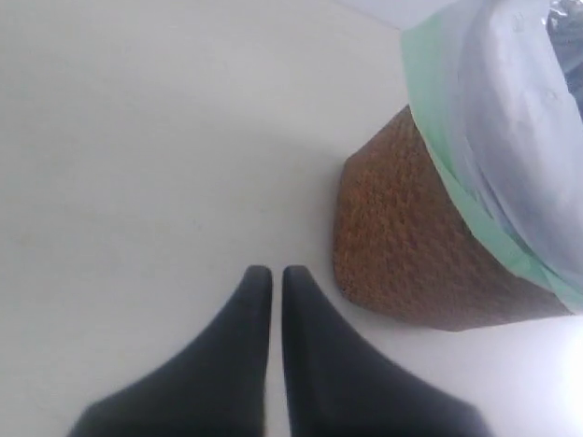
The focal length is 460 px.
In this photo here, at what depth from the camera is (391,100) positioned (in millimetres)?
608

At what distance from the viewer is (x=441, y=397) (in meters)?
0.064

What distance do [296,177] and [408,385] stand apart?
41.8 centimetres

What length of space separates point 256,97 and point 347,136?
0.388 ft

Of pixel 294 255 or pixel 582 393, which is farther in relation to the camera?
pixel 582 393

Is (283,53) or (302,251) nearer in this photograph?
(302,251)

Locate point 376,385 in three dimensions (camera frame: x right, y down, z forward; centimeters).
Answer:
(1.2, 2.4, 6.7)

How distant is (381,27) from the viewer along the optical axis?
26.13 inches

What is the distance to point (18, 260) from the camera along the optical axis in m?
0.330

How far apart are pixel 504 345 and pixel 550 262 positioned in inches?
12.59

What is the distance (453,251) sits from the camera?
0.301 metres

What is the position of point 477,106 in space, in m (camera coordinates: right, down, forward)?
(0.103, -0.062, 0.256)

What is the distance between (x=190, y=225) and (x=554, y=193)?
0.920 ft

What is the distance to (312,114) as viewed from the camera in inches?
20.81

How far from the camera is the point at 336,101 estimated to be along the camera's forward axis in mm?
558

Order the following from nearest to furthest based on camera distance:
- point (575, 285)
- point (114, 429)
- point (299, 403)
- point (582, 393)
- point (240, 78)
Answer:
point (114, 429), point (299, 403), point (575, 285), point (240, 78), point (582, 393)

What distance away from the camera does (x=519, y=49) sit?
0.836 ft

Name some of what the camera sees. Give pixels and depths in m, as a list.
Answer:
- wastebasket (402, 237): 0.340 m
